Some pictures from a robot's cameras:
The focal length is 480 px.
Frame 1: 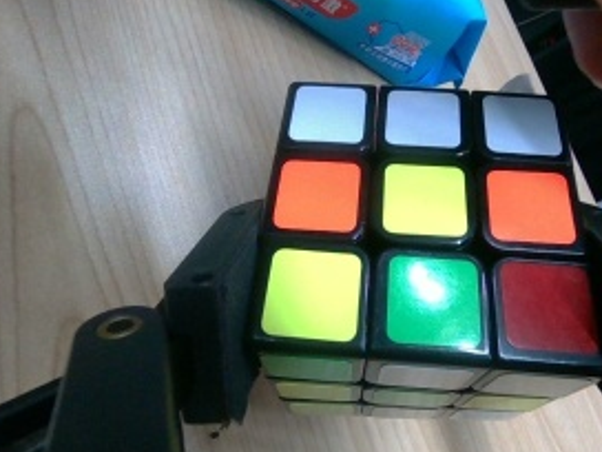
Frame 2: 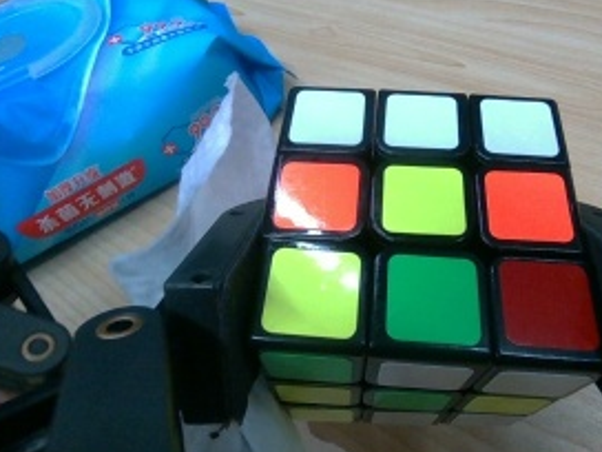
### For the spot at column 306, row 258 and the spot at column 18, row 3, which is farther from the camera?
the spot at column 18, row 3

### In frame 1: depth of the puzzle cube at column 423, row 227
0.071 m

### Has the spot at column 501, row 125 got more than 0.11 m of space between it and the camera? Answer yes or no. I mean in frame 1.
no

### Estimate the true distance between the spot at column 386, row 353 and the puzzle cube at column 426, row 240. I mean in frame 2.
0.018 m

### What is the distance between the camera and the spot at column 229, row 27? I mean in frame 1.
0.200 m

